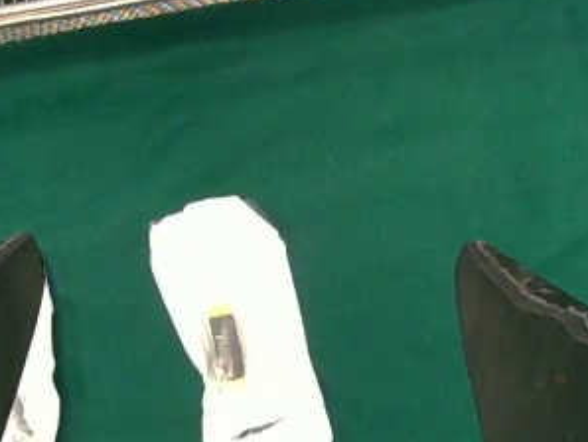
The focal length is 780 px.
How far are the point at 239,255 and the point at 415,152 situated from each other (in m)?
0.082

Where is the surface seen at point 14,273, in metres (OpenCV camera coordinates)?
(-0.049, 0.009, 0.135)

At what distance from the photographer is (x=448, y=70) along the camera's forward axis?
310 mm

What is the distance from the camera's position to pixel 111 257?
0.315 meters

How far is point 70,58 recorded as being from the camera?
0.307 metres

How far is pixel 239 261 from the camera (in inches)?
12.45

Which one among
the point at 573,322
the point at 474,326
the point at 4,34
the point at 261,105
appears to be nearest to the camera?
the point at 573,322

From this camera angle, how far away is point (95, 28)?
1.001ft

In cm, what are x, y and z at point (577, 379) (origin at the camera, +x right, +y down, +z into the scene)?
(3.3, 1.9, 9.2)

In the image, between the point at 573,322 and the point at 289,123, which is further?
the point at 289,123

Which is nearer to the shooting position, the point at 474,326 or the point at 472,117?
the point at 474,326

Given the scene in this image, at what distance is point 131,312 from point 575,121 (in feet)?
0.644

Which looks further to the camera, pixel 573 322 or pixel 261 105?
pixel 261 105

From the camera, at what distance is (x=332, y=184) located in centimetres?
31.4

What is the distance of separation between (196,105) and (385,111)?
0.076 metres

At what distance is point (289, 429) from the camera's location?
0.324 meters

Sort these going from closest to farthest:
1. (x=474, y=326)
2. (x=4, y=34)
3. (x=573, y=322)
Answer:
(x=573, y=322), (x=474, y=326), (x=4, y=34)

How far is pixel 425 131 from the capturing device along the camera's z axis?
1.024 ft

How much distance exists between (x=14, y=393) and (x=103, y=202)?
182mm

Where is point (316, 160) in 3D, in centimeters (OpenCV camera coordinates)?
(0.9, -2.5, 31.3)

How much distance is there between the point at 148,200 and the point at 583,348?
0.789 ft

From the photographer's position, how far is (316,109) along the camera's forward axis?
31.1 cm

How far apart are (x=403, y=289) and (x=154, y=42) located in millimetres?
142
